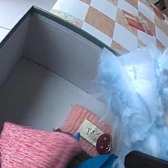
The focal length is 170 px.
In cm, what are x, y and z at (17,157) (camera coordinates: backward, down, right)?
(-10.0, 4.9, -4.4)

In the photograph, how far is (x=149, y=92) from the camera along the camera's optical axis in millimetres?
111

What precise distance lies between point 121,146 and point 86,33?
109 millimetres

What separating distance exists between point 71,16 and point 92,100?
6.61 inches

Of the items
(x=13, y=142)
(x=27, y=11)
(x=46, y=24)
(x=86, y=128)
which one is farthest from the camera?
(x=86, y=128)

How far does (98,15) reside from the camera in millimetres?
350

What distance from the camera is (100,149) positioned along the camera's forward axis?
207 mm

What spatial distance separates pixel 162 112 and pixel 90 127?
0.389 ft

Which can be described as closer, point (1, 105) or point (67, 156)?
point (67, 156)

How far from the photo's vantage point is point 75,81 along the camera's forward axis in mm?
244

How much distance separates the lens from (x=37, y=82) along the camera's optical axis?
0.226 m

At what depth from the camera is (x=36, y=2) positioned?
3.492 feet

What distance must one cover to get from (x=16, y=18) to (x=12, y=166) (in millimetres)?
1020

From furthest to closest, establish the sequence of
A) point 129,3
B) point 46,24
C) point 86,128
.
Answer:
1. point 129,3
2. point 86,128
3. point 46,24

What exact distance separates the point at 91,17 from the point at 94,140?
24.2 cm

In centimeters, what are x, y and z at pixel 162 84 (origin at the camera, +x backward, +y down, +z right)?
(-12.6, -0.4, 6.3)

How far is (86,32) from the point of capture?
0.168 meters

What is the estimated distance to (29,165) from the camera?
0.319ft

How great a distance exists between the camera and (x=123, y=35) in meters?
0.362

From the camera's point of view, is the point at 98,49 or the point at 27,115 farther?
the point at 27,115

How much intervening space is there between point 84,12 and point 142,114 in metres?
0.279

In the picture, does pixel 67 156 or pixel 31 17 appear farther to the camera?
pixel 31 17

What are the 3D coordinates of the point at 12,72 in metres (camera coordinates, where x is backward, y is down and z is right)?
(-0.214, -0.018, -0.094)
